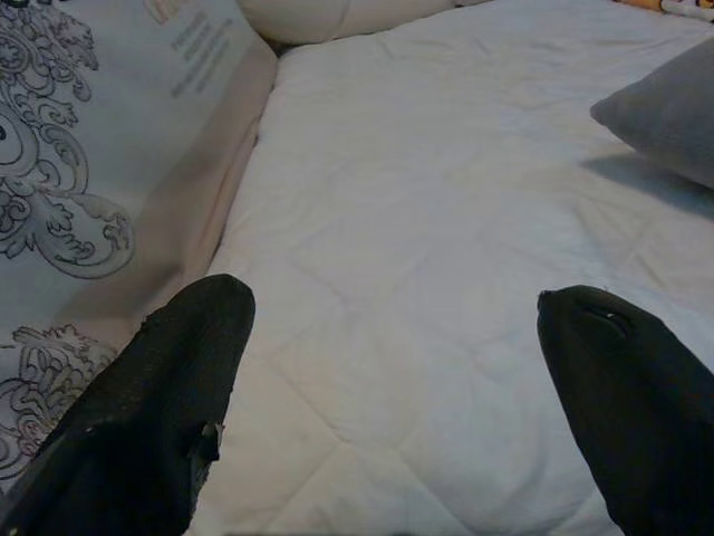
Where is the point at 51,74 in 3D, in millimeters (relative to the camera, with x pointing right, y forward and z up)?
(-260, 393, 166)

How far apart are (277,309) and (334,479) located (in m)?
0.16

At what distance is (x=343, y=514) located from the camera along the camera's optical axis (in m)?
0.29

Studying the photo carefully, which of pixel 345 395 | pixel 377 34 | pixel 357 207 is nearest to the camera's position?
pixel 345 395

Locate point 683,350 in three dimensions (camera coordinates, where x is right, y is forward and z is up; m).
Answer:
(0.049, 0.070, -0.012)

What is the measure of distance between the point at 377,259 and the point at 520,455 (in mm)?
210

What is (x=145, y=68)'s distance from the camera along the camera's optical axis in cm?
53.3

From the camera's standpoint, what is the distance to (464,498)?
287mm

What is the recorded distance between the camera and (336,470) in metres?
0.30

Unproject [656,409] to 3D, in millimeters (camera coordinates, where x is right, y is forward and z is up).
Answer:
(42, 65, -20)

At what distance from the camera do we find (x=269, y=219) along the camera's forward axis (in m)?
0.53

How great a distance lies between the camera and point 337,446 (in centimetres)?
30.8

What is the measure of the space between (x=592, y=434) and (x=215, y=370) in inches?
2.60

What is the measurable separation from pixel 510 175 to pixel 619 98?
0.12m

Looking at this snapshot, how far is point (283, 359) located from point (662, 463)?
32.2 centimetres

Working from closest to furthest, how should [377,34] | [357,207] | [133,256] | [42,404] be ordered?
[42,404] → [133,256] → [357,207] → [377,34]

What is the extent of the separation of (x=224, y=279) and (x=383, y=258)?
1.126ft

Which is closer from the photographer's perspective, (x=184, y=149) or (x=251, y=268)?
(x=251, y=268)

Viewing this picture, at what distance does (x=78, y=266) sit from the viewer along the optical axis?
1.141 ft

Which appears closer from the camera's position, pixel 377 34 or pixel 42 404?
pixel 42 404

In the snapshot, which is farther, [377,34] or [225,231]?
[377,34]

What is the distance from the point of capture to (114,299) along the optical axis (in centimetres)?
37.5

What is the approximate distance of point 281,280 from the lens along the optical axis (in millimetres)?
440
